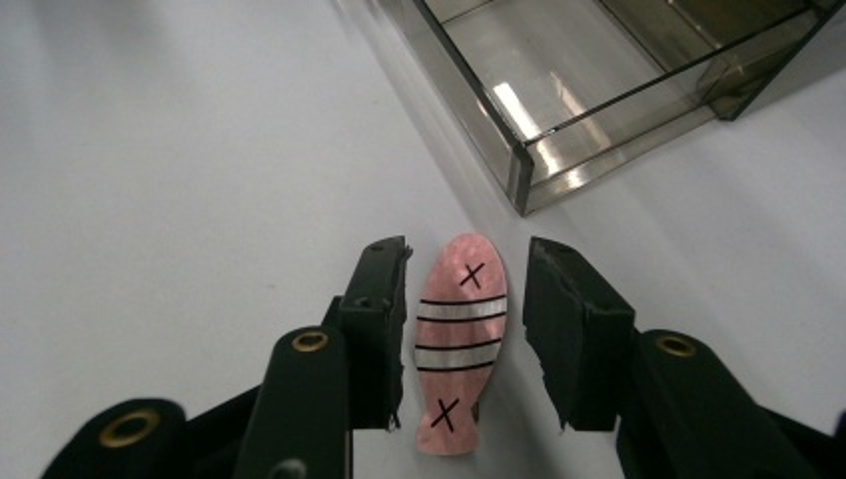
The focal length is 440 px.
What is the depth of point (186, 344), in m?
0.122
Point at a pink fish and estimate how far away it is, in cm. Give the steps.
Location: (461, 304)
Endpoints: (453, 453), (467, 234)
Size in the image = sqrt((467 - 453)^2 + (453 - 234)^2) = 219 px
Physical size ≈ 5.6 cm
Distance = focal length * physical size / size in the image = 440 * 5.6 / 219 = 11.3 cm
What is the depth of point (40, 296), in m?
0.132
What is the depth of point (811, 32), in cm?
10.1
